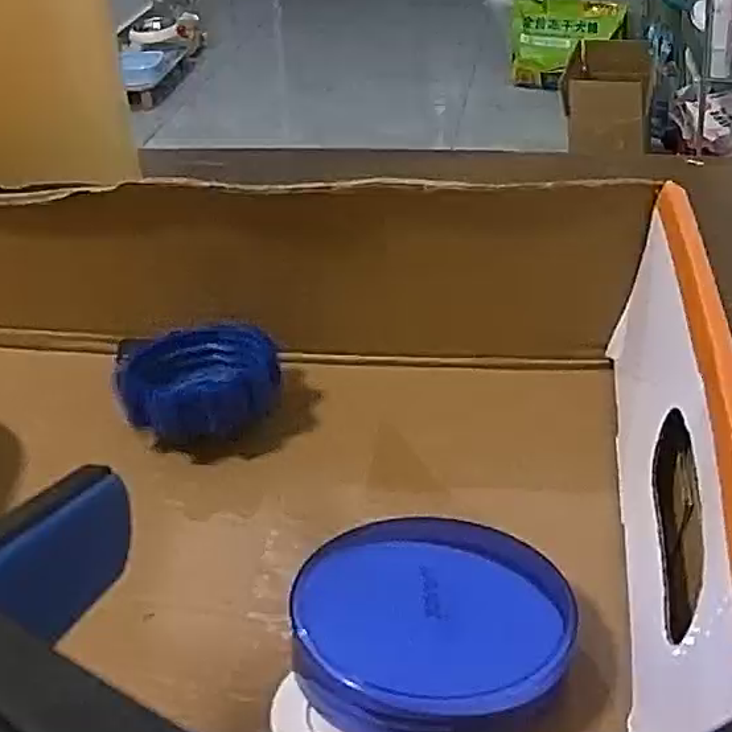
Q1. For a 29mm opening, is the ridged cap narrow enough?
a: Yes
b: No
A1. b

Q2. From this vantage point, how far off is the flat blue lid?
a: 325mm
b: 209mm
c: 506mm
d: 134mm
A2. b

